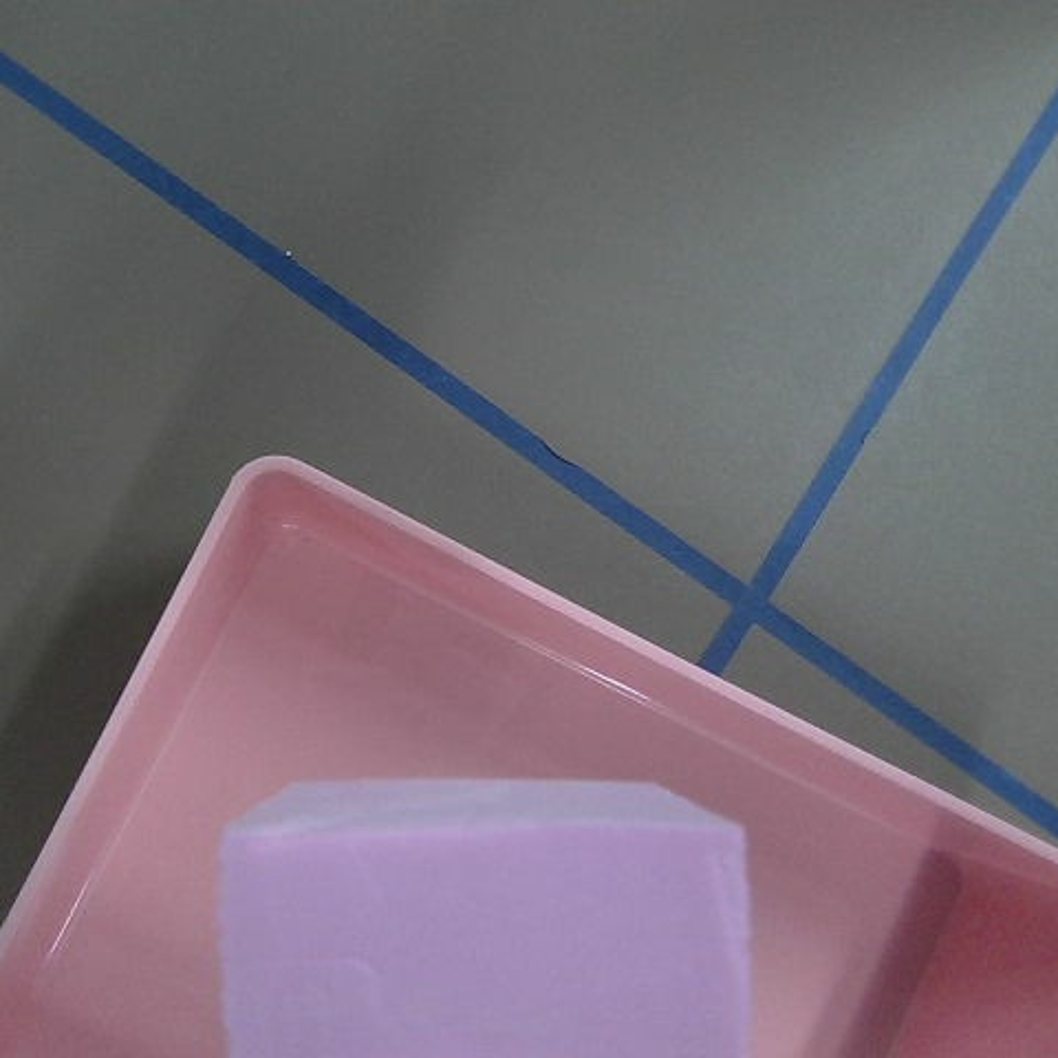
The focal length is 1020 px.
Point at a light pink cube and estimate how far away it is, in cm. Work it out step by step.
Position in the image: (408, 915)
Edge pixels: (221, 919), (748, 919)
Span in pixels = 748 - 221 = 527 px
Actual span: about 6.0 cm
Depth = focal length * actual span / span in pixels = 1020 * 6.0 / 527 = 11.6 cm
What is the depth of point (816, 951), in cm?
39.5
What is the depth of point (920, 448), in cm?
41.4
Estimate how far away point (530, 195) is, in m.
0.41
